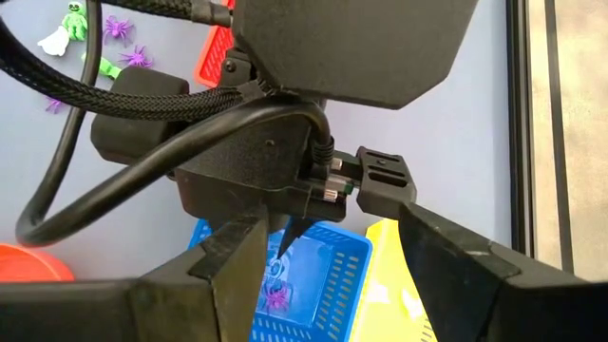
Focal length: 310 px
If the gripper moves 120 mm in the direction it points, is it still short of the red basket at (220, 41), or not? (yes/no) Yes
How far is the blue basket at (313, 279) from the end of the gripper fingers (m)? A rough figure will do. 0.23
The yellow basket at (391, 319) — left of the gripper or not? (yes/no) No
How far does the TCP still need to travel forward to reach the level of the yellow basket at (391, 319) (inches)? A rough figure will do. 6
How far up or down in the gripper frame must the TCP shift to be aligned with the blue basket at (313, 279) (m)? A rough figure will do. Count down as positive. 0.16
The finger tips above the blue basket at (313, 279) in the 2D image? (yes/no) Yes
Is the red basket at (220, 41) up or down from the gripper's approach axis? up
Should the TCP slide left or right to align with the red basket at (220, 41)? left
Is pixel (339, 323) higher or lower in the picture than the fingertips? Lower
